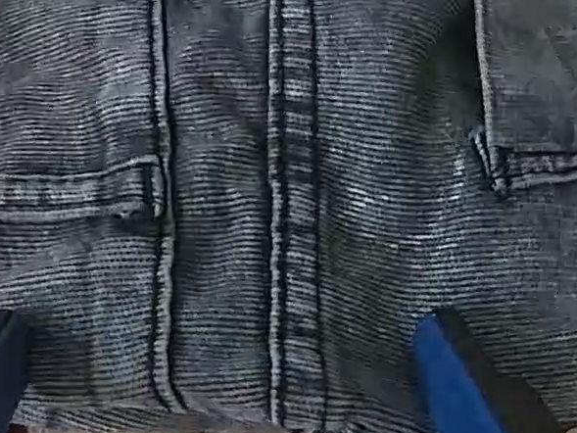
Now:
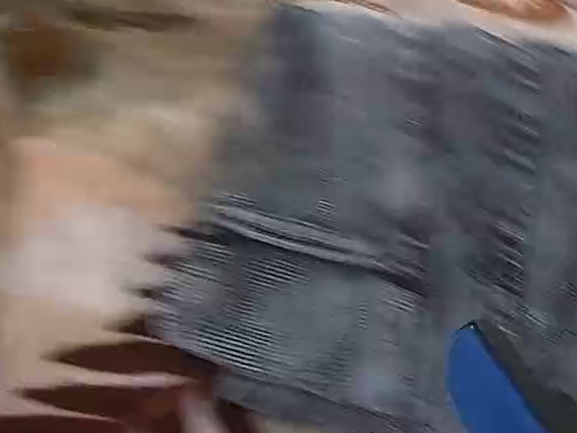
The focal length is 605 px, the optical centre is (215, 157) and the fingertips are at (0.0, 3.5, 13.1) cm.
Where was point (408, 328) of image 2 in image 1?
[153, 287]
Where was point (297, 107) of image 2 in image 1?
out of view
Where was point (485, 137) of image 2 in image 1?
out of view
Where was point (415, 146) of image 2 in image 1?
[138, 15]
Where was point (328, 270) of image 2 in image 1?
[46, 236]
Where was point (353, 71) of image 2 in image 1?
out of view
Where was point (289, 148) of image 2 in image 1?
out of view
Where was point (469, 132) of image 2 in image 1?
out of view
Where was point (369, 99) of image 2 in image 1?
out of view
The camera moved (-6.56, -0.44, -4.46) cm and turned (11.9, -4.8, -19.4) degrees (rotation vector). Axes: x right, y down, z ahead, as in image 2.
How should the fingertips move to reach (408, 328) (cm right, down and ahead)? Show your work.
Match in image 1: (153, 287)
Lens distortion: large, but it mostly cancels out here
With the camera's turn undone = (153, 287) rotated by (-11.9, 4.8, 19.4) degrees = (137, 401)
Disparity in x = 137 - 408 = -271 px
Pixels from centre = 137 - 215 = -78 px
Depth = (focal length * move right - pixels from centre * move ahead) / disparity = (605 * (-6.56) - (-78) * (-4.46)) / (-271) = (-3968.8 - 347.88) / (-271) = -4316.68 / (-271) = 15.9 cm
Right of the camera ~ 5.4 cm
Down from the camera ~ 4.8 cm
From the fingertips = (right, down, depth) - fingertips = (5.4, 4.8, 15.9) - (0.0, 3.5, 13.1) = (5.4, 1.3, 2.8) cm
Would closing now pinch that exact spot? no
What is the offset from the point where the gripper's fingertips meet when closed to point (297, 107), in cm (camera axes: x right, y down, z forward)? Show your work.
Match in image 1: out of view, so can't triangulate
Depth by eye ~ 20.7 cm
Right of the camera = (x - centre x) * depth / focal length = (297 - 215) * 20.7 / 605 = 2.8 cm
Down from the camera = (y - centre y) * depth / focal length = (107 - 157) * 20.7 / 605 = -1.7 cm
From the fingertips = (right, down, depth) - fingertips = (2.8, -1.7, 20.7) - (0.0, 3.5, 13.1) = (2.8, -5.2, 7.6) cm
Would closing now pinch that exact spot? no
